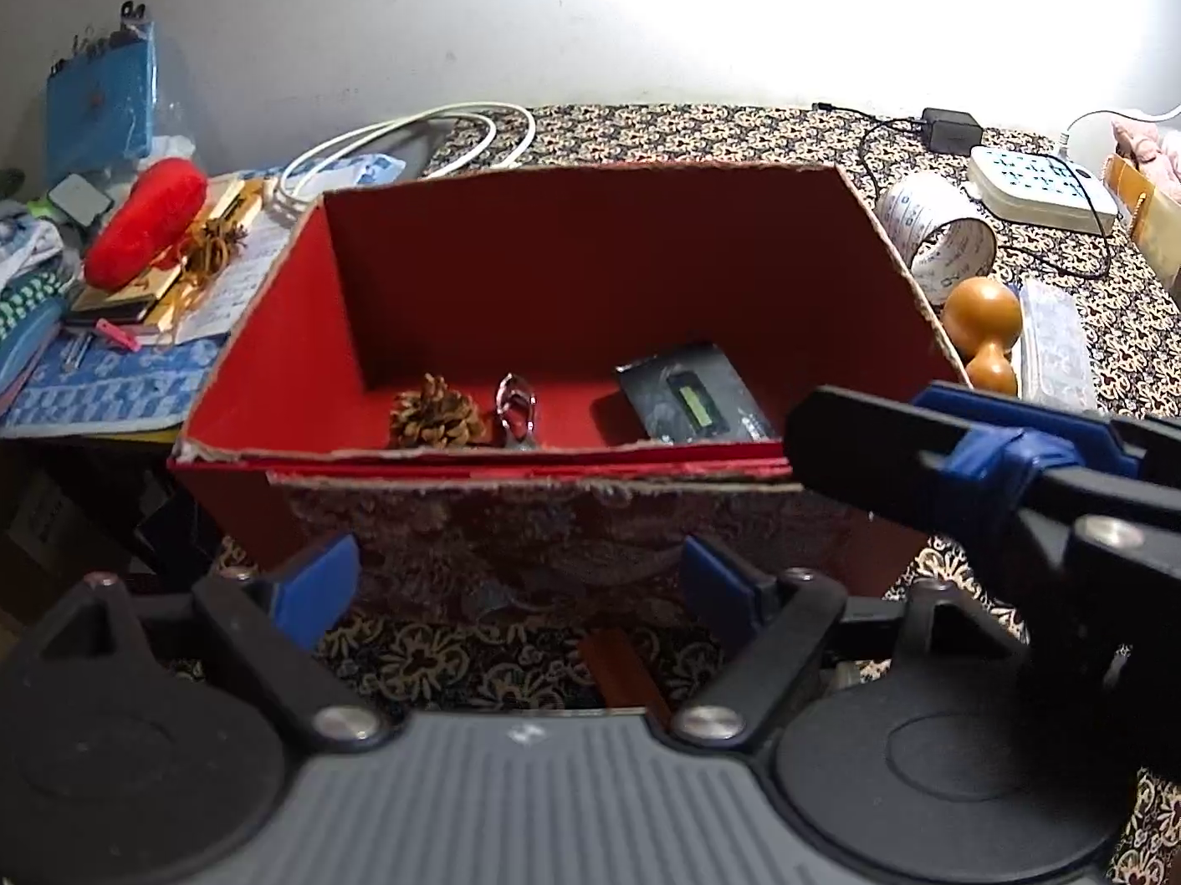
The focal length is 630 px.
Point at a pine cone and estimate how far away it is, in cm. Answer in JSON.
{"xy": [436, 414], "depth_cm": 31.2}
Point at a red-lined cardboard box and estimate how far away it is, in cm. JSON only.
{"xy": [580, 270], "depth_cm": 33.3}
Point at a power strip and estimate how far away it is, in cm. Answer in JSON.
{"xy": [1040, 186], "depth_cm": 40.4}
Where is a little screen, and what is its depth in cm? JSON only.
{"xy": [692, 395], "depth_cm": 31.4}
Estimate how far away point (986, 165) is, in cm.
43.3
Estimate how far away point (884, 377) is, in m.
0.24
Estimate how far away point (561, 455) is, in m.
0.18
